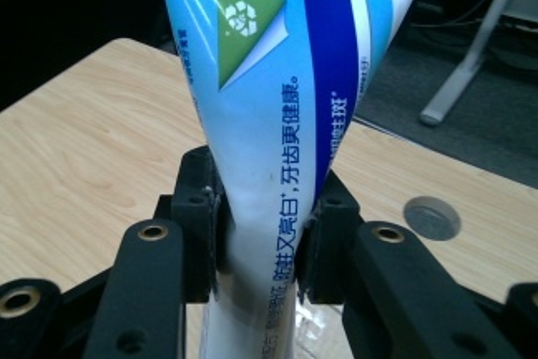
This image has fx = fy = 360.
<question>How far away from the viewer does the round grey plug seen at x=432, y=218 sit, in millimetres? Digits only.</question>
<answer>344</answer>
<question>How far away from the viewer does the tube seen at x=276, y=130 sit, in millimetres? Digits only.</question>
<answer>73</answer>
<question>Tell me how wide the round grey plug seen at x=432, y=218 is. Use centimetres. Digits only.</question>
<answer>4.9</answer>
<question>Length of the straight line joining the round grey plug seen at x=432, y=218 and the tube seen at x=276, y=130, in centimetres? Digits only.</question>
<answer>33.7</answer>
